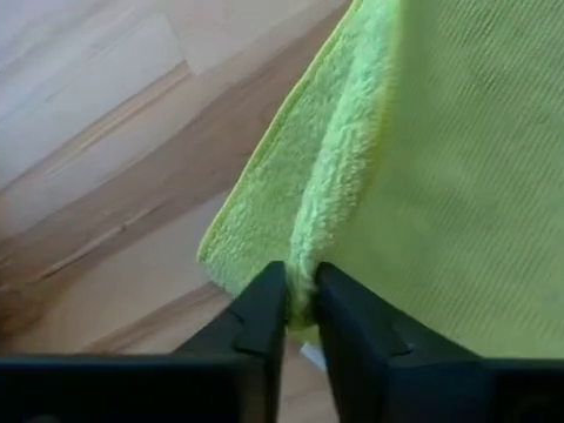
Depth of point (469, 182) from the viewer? ~5.6 in
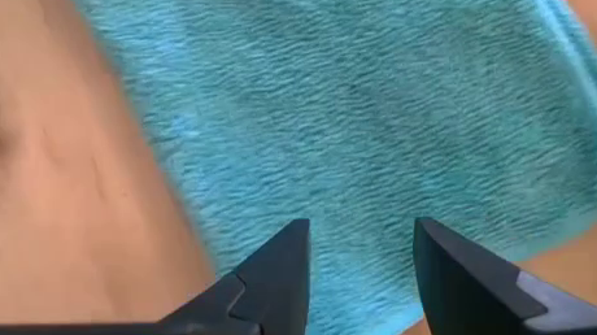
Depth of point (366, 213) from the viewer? ~5.7 in
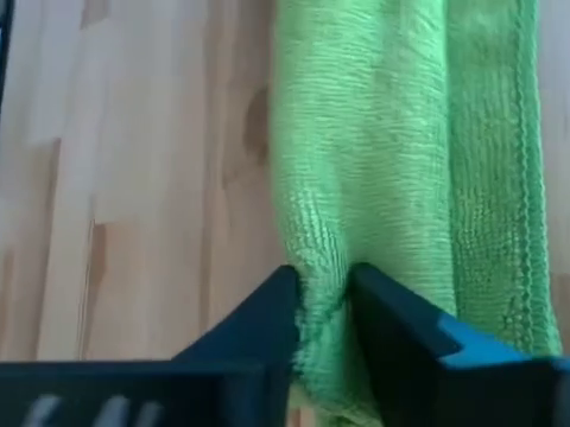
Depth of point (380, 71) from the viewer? ~4.4 in
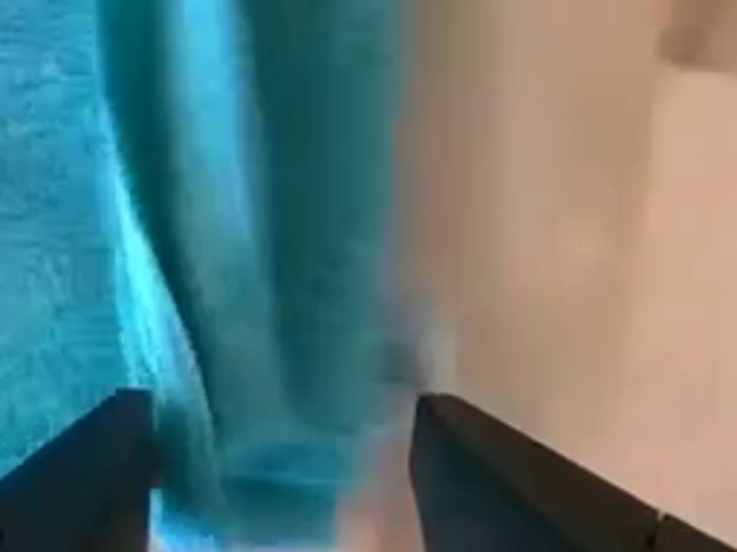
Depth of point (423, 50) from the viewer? ~6.3 in
